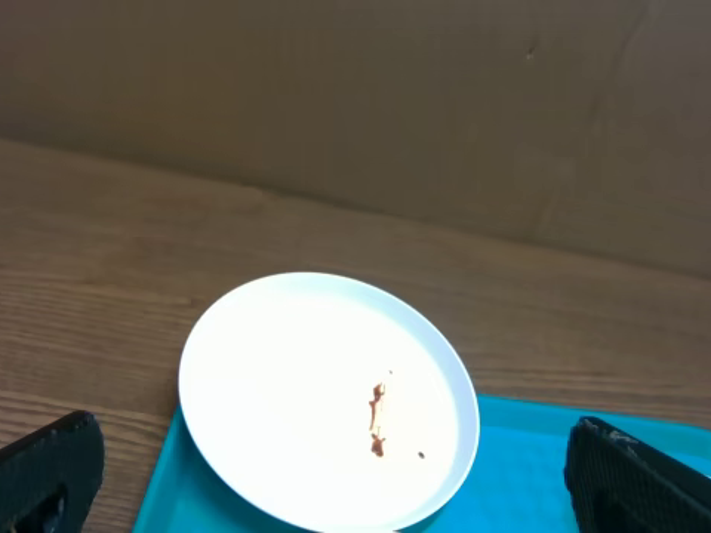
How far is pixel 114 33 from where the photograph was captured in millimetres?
509

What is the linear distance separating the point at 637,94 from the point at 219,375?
54.4cm

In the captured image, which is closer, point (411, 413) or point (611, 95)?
point (411, 413)

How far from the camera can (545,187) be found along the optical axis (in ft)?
1.998

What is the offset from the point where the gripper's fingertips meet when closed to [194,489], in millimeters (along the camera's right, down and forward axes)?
(-79, 83, 152)

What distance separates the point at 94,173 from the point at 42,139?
113mm

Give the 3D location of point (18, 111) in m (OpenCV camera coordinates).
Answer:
(-0.405, -0.186, 0.557)

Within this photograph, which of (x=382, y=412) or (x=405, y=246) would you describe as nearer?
(x=382, y=412)

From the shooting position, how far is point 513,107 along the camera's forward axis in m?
0.553

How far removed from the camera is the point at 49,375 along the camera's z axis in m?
0.288

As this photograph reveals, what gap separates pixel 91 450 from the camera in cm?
8.9

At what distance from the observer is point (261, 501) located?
233 mm

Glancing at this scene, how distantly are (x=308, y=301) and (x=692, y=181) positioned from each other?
540mm

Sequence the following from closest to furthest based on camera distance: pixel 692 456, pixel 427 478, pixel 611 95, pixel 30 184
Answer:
1. pixel 427 478
2. pixel 692 456
3. pixel 30 184
4. pixel 611 95

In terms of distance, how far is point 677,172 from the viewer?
23.77 inches

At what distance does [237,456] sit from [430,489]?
0.359 ft

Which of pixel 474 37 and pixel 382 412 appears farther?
pixel 474 37

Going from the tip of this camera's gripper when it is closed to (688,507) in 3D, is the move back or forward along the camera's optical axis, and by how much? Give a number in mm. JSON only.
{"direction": "back", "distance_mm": 29}

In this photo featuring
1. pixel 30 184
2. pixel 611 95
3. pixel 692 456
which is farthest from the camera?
pixel 611 95

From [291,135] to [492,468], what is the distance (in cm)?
41.8

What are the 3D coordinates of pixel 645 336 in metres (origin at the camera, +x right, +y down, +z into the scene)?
(0.299, 0.073, 0.506)

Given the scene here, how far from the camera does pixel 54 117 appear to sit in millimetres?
560

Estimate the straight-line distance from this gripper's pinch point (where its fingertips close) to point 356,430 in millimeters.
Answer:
217

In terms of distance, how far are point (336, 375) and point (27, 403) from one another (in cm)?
18.8

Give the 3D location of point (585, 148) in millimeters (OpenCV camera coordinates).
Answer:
(275, -141, 584)

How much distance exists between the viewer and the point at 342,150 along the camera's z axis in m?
0.578

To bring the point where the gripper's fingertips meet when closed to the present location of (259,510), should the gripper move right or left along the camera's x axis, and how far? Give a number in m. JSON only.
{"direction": "left", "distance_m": 0.040}
